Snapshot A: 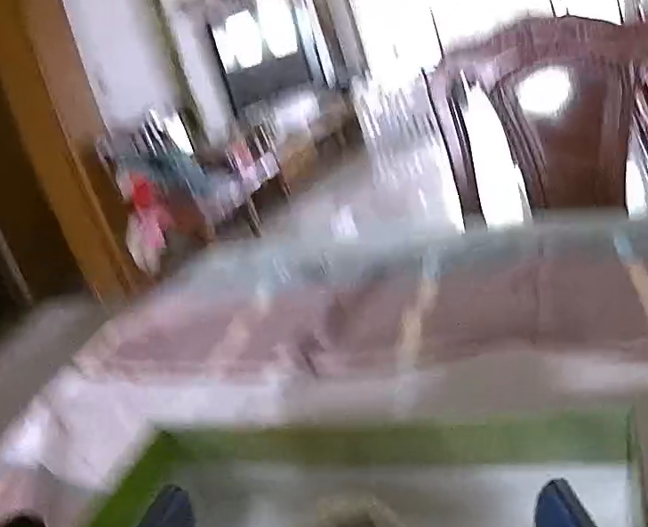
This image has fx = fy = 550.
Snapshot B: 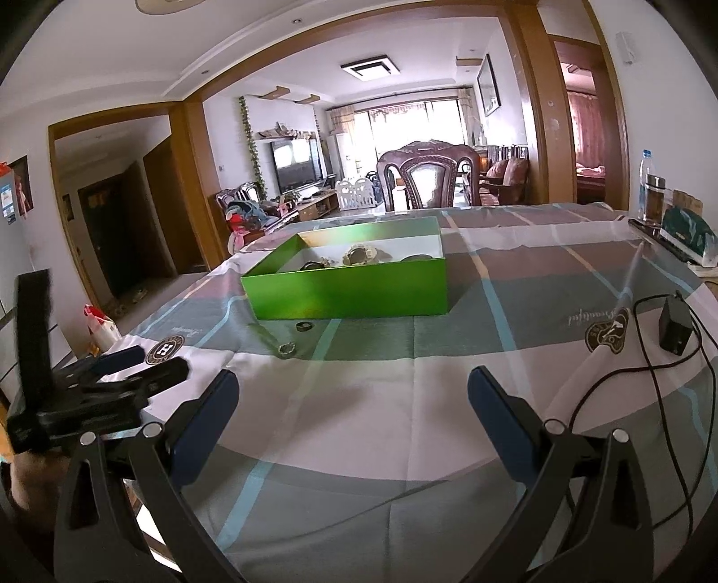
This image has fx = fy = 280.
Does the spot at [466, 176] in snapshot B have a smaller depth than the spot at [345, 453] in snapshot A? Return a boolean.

False

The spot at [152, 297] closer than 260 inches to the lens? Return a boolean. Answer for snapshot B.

True

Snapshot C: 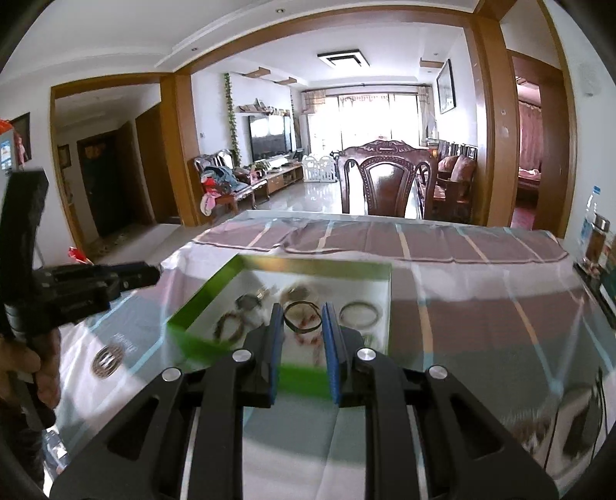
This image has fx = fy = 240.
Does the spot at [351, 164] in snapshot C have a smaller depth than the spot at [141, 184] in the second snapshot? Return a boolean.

True

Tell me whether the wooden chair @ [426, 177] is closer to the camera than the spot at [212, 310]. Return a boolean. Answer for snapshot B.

False

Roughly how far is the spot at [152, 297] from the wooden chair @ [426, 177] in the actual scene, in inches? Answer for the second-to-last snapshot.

147.5

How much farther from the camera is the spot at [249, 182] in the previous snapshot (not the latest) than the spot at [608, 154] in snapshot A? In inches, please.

111.2

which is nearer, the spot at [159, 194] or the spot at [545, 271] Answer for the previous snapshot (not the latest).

spot at [545, 271]

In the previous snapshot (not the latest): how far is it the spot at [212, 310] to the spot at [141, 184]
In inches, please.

173.1

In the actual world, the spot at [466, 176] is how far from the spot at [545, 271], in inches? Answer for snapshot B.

31.4

